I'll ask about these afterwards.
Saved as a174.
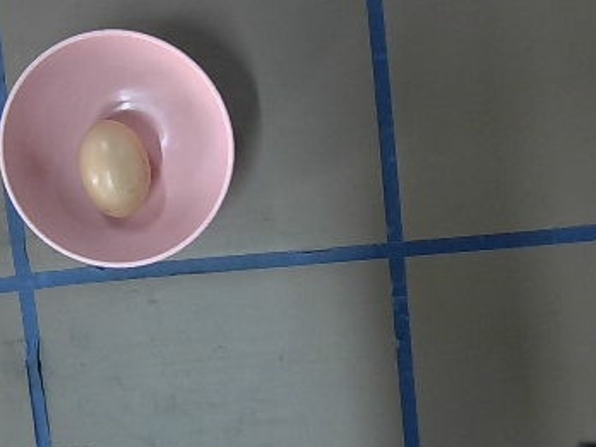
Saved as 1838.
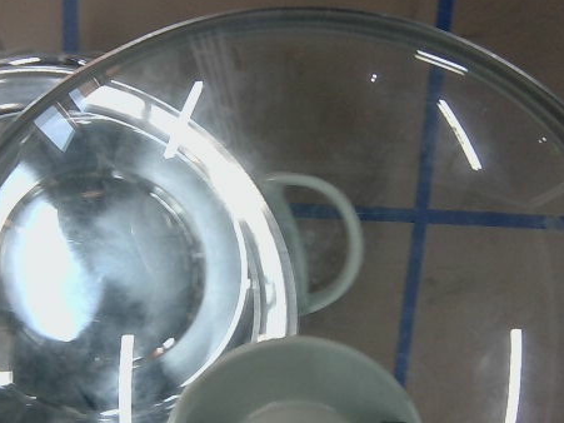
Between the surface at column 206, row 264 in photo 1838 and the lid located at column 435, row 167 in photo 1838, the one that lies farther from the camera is the lid located at column 435, row 167 in photo 1838.
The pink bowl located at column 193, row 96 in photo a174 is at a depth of 47 cm.
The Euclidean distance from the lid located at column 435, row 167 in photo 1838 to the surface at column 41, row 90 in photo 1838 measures 24 cm.
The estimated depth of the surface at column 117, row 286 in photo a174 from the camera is 51 cm.
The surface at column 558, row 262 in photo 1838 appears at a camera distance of 41 cm.
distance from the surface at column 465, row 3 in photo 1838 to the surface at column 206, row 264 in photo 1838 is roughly 24 cm
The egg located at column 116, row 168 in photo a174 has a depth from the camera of 47 cm.
